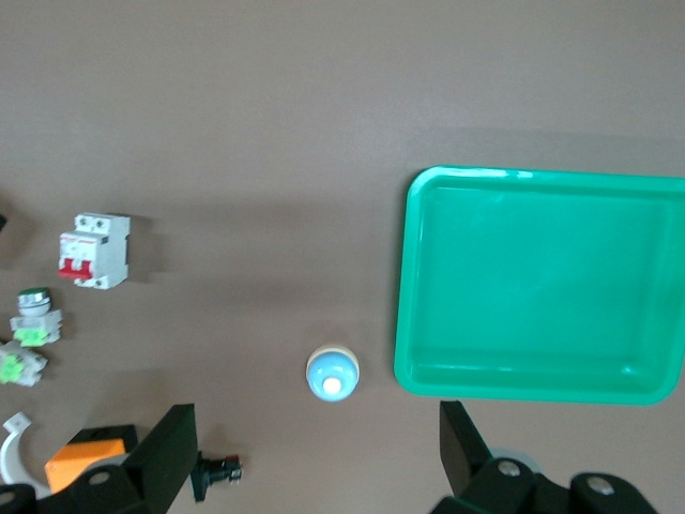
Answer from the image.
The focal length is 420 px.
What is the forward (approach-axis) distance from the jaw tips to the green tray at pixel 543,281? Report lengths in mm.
The green tray at pixel 543,281 is 320 mm ahead.
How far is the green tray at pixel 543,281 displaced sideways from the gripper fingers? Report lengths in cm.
24.7 cm to the right.
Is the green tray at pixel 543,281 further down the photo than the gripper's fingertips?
No.
